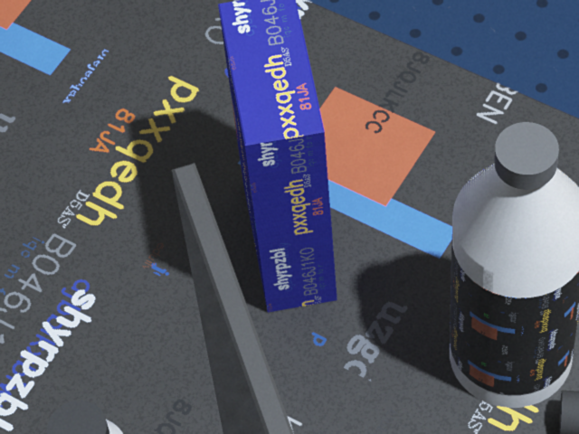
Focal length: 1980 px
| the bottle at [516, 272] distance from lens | 0.969 m. |
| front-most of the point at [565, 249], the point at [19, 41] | The point at [565, 249]. |
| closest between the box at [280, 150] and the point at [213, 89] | The box at [280, 150]. |
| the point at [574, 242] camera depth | 0.971 m. |
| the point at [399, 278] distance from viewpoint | 1.139 m. |
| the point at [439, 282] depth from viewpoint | 1.136 m. |
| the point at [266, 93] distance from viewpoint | 1.002 m. |
